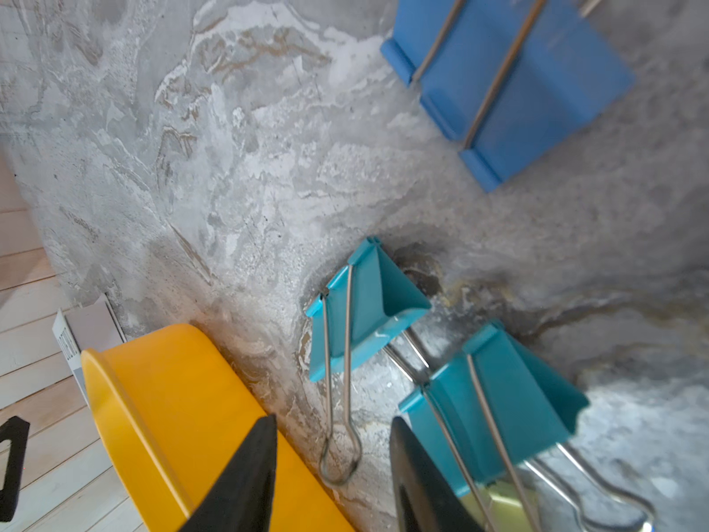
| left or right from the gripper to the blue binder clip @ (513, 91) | right |
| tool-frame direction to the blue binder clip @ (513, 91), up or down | up |
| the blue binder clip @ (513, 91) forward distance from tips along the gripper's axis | 0.8 cm |
